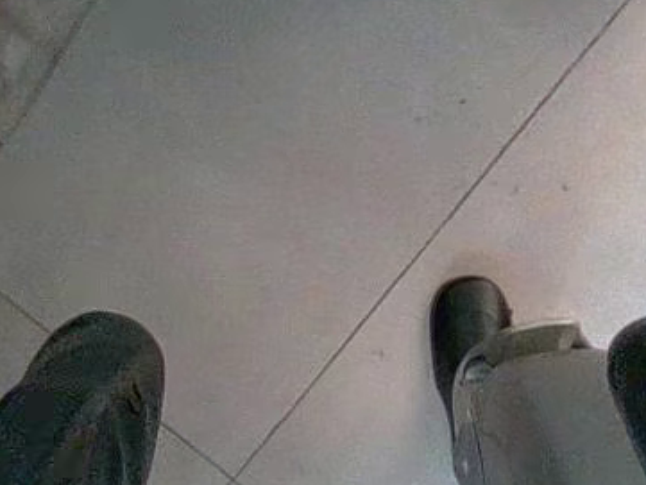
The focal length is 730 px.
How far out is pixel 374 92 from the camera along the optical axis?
0.601 metres

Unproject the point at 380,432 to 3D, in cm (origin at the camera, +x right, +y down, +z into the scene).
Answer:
(5.0, 16.5, 62.7)

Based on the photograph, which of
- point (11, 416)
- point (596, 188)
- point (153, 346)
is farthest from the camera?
point (596, 188)

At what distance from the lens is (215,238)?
632 millimetres

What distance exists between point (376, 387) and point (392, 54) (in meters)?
0.275

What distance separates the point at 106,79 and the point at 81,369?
597mm

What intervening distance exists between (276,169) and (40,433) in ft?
1.820

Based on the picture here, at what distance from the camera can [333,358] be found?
62.8 centimetres

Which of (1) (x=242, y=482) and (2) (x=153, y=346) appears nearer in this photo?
(2) (x=153, y=346)

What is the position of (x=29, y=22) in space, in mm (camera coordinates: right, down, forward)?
(-249, -186, 646)

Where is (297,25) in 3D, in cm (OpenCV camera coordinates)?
(-2.0, -17.3, 60.7)

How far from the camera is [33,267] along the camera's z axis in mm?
664

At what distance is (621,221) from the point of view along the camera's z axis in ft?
1.932

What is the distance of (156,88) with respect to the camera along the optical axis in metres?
0.630

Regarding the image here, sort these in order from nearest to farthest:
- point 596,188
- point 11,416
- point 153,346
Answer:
point 11,416 < point 153,346 < point 596,188

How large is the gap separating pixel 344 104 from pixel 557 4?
181 millimetres

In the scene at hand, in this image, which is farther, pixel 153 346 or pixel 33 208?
pixel 33 208

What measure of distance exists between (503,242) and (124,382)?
1.814 ft

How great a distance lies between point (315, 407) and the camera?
63.3 centimetres

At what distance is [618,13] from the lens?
1.880 ft

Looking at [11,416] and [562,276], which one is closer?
[11,416]

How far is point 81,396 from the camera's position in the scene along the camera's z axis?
7.5cm

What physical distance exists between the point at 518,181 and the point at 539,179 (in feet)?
0.056
